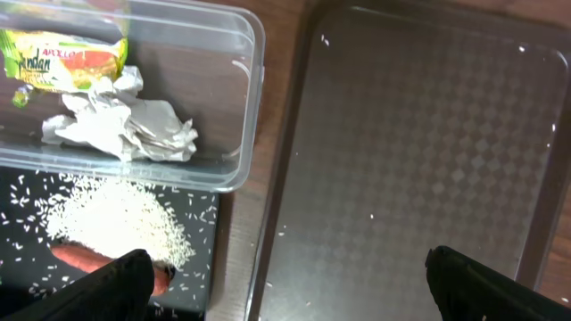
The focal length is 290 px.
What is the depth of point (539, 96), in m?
0.30
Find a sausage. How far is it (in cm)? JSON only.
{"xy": [86, 259], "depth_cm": 30.9}
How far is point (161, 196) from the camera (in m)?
0.31
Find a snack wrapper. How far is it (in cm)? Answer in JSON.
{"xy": [60, 62], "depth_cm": 27.9}
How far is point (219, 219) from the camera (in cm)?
31.6
